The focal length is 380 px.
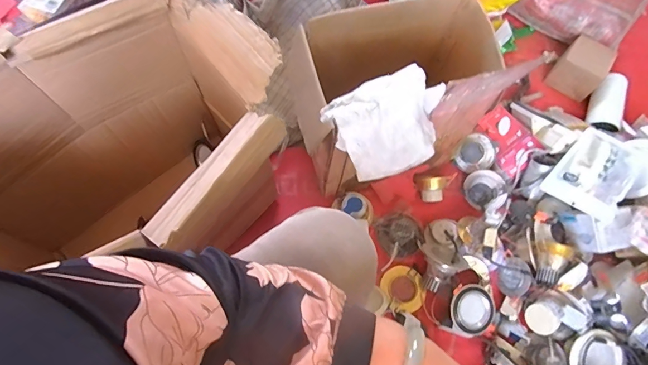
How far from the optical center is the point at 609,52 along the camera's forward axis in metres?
1.054

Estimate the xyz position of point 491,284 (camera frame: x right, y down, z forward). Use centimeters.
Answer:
(37.2, 22.7, 85.3)

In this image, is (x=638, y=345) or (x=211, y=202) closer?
(x=211, y=202)

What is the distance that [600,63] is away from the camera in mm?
1058

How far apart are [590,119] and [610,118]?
1.72 inches

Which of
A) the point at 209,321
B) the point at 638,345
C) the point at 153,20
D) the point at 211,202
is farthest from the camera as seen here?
the point at 638,345

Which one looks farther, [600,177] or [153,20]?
[600,177]

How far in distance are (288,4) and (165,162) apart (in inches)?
20.52

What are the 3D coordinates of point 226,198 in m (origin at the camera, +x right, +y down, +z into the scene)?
(-0.133, 0.022, 0.523)

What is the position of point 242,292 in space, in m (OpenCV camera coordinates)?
(-0.067, 0.091, 0.317)

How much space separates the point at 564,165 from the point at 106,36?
0.930 m

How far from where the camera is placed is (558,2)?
3.445 ft

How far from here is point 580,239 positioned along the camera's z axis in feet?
2.696

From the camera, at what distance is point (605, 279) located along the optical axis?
0.814 meters

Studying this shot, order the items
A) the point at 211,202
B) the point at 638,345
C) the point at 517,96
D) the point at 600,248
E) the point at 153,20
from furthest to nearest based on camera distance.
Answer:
the point at 517,96 > the point at 600,248 > the point at 638,345 > the point at 153,20 > the point at 211,202

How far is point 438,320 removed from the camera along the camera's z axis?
815 millimetres

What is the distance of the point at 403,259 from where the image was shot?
86.9 centimetres

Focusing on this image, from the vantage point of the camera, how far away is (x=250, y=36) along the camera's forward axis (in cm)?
53.9

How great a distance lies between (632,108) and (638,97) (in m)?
0.062

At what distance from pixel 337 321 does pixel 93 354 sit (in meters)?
0.182

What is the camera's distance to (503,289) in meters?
0.842

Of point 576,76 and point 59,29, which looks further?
point 576,76

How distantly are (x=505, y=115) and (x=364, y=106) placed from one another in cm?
60.8
